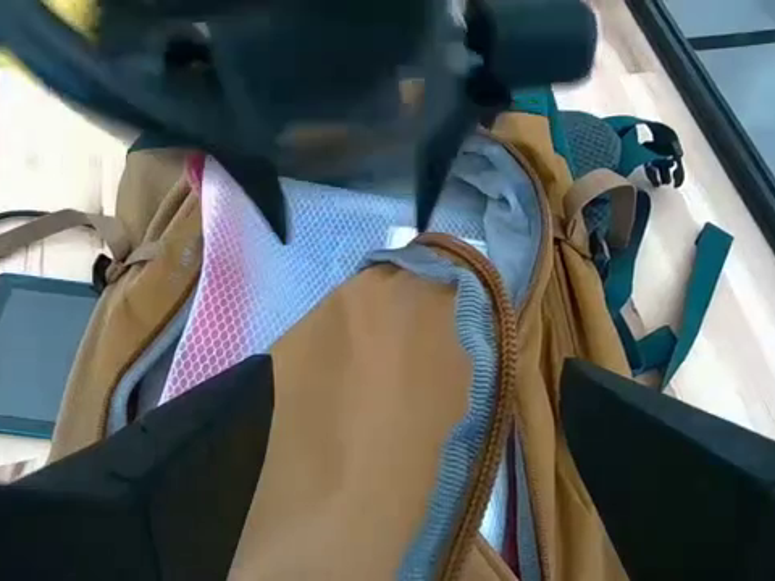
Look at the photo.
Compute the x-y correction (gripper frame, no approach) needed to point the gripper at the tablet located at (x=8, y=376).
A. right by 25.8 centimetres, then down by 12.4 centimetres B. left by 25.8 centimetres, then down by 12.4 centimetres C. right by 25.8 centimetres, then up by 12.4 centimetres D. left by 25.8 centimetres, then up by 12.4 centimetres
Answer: B. left by 25.8 centimetres, then down by 12.4 centimetres
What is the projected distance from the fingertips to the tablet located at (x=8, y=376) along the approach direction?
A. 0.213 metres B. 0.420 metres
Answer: A. 0.213 metres
